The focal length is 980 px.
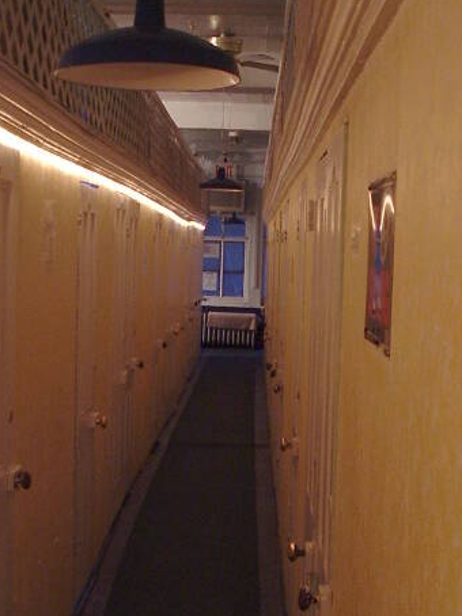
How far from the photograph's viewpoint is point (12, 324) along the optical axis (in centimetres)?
381

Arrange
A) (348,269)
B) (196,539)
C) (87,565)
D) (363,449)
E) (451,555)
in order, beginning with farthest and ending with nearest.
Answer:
(196,539) > (87,565) > (348,269) > (363,449) > (451,555)

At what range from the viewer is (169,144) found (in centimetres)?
1007

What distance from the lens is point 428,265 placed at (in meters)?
1.45

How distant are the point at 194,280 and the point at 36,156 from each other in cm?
1325

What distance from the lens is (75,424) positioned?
5.32 m

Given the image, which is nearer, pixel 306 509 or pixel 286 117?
pixel 306 509

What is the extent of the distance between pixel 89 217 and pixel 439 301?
14.8 ft

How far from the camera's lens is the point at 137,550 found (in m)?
6.71

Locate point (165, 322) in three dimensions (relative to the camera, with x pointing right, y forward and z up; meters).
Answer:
(-0.75, 11.18, -0.17)

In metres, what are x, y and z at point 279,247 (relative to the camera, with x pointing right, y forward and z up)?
(0.50, 10.20, 0.63)

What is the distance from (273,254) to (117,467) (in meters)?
5.65

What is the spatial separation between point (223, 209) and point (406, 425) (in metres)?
21.3

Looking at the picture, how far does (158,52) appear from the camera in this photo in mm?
2713

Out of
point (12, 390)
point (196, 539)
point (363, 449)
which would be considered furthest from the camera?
point (196, 539)

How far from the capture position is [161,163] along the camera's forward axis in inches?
357

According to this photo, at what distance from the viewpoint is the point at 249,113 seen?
15.8 metres

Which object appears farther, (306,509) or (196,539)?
(196,539)

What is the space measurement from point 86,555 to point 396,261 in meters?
4.50

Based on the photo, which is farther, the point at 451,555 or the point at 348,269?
the point at 348,269

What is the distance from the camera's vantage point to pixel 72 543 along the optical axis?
5342mm

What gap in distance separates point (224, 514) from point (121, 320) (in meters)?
1.79

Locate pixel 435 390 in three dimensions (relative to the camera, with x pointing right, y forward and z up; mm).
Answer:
(287, 1364, -115)
